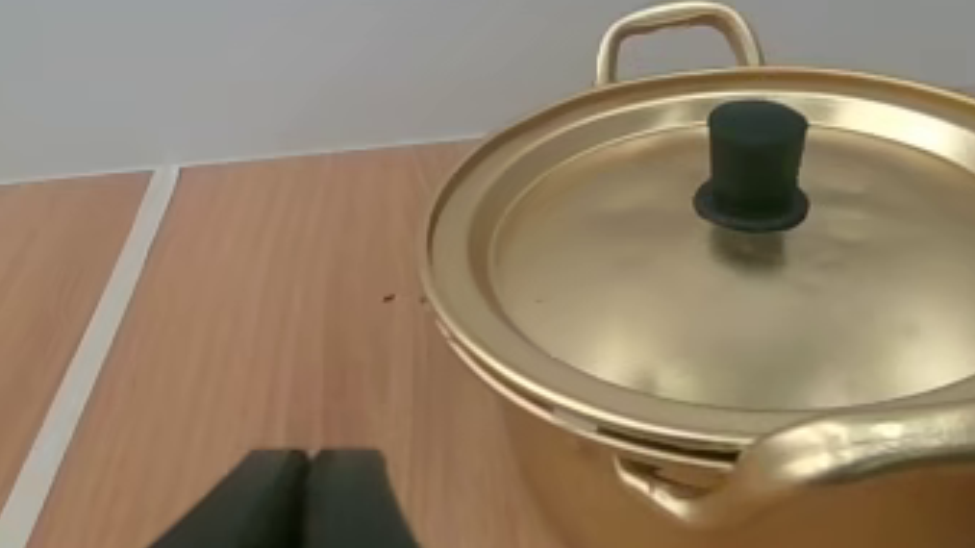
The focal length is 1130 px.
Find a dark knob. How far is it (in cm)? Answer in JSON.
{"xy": [748, 191], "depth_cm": 26.7}
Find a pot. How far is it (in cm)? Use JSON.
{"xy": [780, 312], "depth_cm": 24.6}
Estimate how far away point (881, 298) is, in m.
0.247
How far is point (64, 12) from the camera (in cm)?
47.3
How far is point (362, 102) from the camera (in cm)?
49.3
